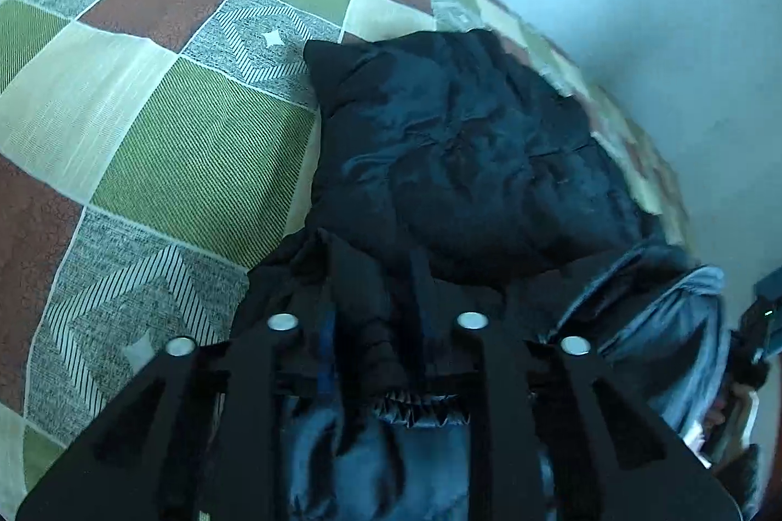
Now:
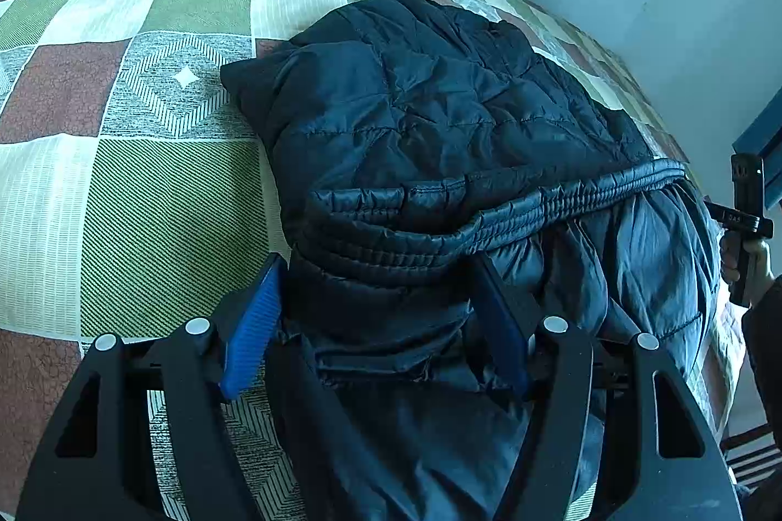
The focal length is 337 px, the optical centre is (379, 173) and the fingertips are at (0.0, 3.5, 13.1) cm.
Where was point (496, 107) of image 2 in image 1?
[539, 162]
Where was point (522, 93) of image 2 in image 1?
[567, 161]
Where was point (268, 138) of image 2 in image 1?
[329, 110]
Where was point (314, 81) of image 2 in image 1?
[385, 76]
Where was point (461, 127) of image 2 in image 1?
[501, 165]
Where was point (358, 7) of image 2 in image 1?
[444, 37]
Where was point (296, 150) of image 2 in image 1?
[349, 126]
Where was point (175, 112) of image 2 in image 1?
[253, 62]
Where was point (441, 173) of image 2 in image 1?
[470, 193]
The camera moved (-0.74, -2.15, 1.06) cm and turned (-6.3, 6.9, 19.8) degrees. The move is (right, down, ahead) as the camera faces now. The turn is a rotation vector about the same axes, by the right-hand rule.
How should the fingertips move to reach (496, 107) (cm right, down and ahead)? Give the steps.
Match in image 1: (539, 162)
Lens distortion: small
With the camera's turn undone = (539, 162) rotated by (6.3, -6.9, -19.8) degrees = (476, 81)
Parallax in y = 81 - 107 = -26 px
Pixels from centre = 81 - 173 = -92 px
Depth = (focal length × move down - pixels from centre × move ahead) / parallax = (337 × (-2.15) - (-92) × 1.06) / (-26) = (-724.55 - (-97.52)) / (-26) = -627.03 / (-26) = 24.1 cm
Right of the camera ≈ 8.9 cm
Down from the camera ≈ -5.0 cm
From the fingertips = (right, down, depth) - fingertips = (8.9, -5.0, 24.1) - (0.0, 3.5, 13.1) = (8.9, -8.5, 11.0) cm
Between the fingers? no
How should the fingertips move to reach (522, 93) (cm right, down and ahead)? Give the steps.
Match in image 1: (567, 161)
Lens distortion: too large to triangulate
Estimated depth ≈ 26.3 cm
Right of the camera ≈ 12.2 cm
Down from the camera ≈ -6.8 cm
From the fingertips = (right, down, depth) - fingertips = (12.2, -6.8, 26.3) - (0.0, 3.5, 13.1) = (12.2, -10.3, 13.2) cm
Between the fingers? no
